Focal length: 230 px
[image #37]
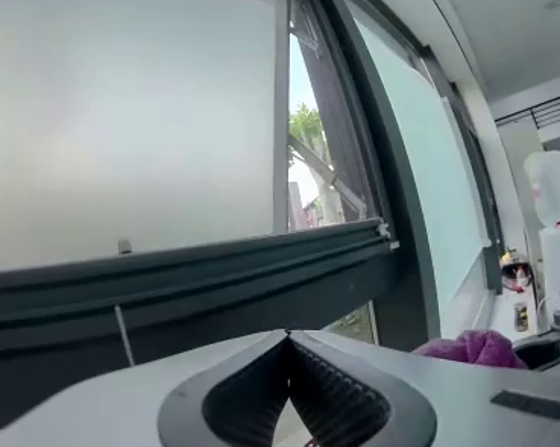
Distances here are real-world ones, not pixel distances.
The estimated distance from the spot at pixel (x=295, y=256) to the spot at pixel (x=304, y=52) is 53.1 centimetres.
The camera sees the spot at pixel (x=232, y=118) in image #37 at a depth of 48.0 centimetres.
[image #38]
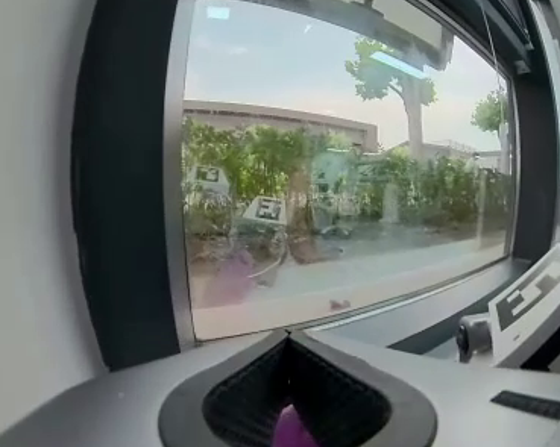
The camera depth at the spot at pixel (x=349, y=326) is 28.7 centimetres.
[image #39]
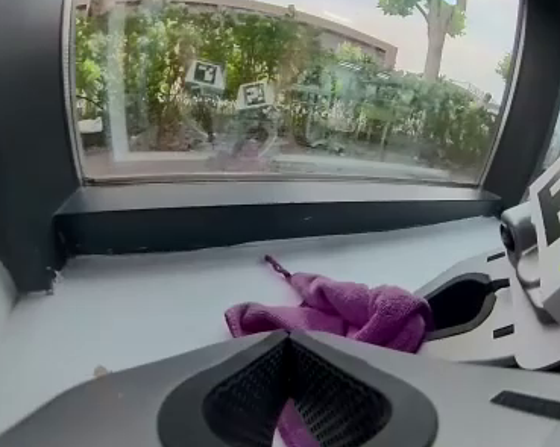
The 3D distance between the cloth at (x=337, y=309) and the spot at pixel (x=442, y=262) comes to 22.3 centimetres.
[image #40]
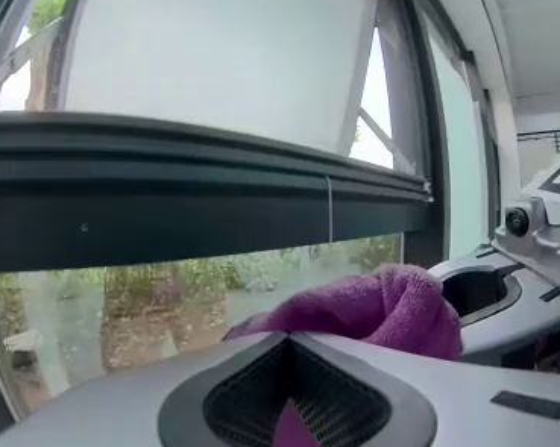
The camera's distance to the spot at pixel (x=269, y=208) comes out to 26.2 centimetres.
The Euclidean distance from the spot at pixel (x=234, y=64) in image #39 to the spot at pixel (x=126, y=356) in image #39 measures 31.4 centimetres.
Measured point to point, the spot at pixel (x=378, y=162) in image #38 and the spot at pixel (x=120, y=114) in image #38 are 32.1 centimetres apart.
